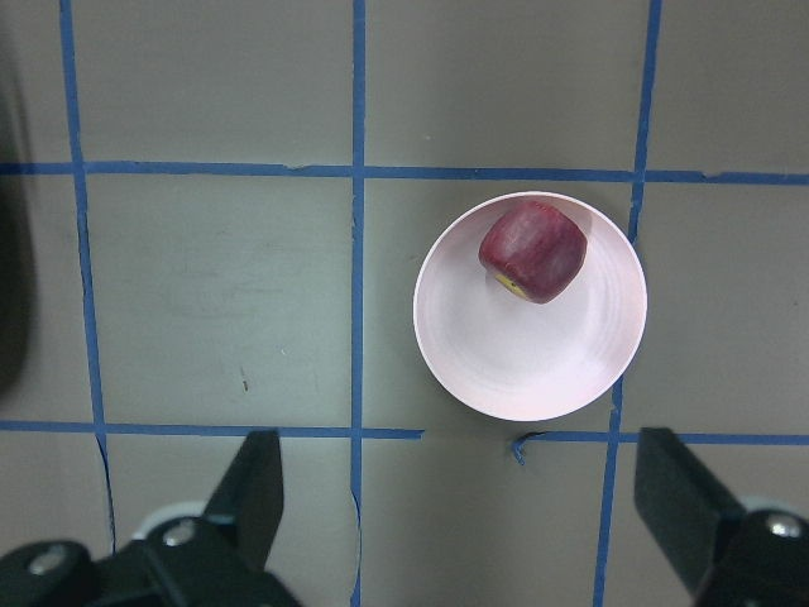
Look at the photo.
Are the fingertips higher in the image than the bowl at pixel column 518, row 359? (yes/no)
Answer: No.
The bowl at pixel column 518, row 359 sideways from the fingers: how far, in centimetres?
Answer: About 7.3 centimetres to the right.
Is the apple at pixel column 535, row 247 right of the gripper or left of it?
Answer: Right, judging by the image.
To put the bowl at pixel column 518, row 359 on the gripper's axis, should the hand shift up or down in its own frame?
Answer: Move the gripper down.
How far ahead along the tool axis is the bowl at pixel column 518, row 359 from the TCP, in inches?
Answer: Something like 14.0 inches.
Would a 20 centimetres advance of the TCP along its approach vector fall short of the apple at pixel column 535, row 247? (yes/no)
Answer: yes
